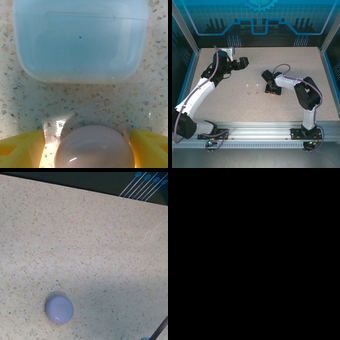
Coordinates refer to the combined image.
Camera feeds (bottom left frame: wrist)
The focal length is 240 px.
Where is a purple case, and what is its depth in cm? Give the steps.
Location: (59, 309)
Opposite edges: (49, 298), (69, 319)
Size in pixels = √((69 - 49)² + (319 - 298)²) = 29 px
Physical size ≈ 5.0 cm
Depth = focal length × physical size / size in pixels = 240 × 5.0 / 29 = 41.4 cm
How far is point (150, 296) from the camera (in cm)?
55.6
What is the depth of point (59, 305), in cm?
40.4
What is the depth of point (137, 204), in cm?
72.6
